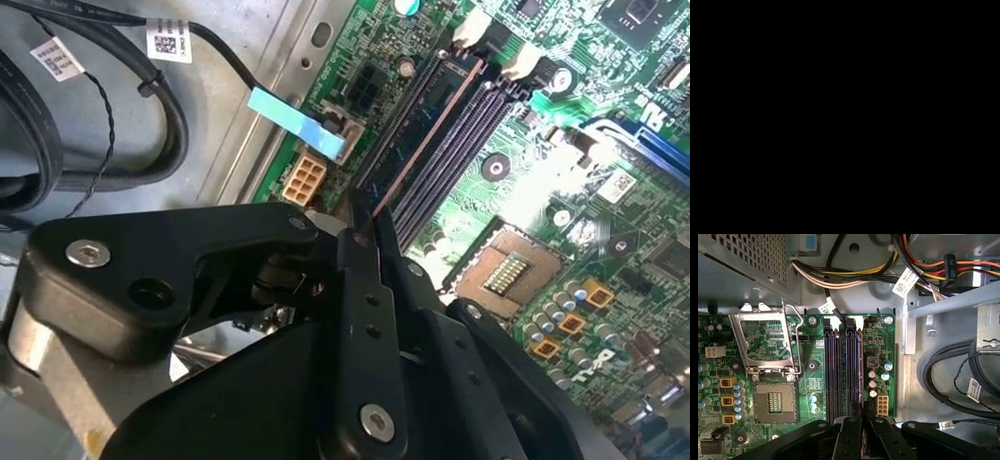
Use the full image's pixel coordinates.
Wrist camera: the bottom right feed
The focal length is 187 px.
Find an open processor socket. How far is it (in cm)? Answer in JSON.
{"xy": [774, 401], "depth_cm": 18.3}
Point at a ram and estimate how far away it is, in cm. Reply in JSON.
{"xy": [859, 376], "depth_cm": 16.8}
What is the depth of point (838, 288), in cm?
17.5
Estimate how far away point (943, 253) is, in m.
0.15
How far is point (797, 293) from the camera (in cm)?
17.5
